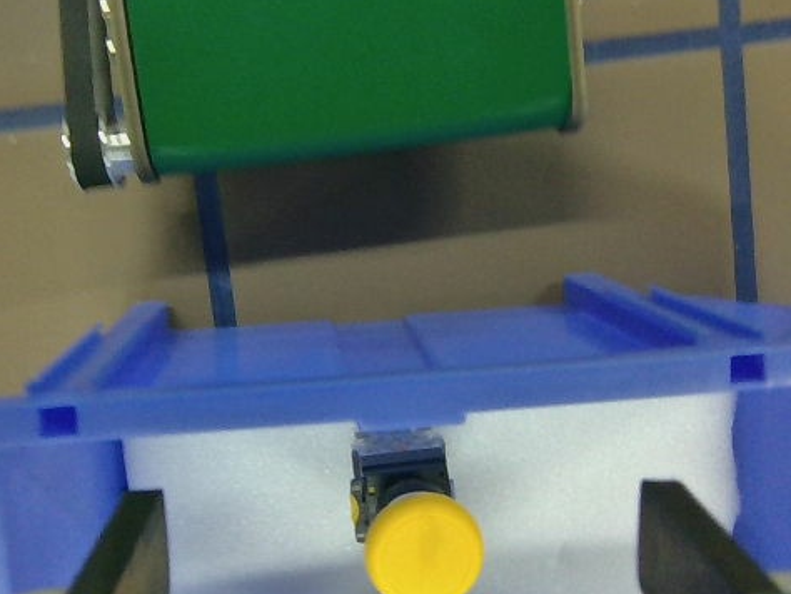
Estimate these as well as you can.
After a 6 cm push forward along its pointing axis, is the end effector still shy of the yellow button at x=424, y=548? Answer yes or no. yes
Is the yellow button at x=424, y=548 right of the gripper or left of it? I'm going with right.
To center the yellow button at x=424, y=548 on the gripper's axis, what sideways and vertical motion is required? Go 1.5 cm to the right and 5.9 cm down.
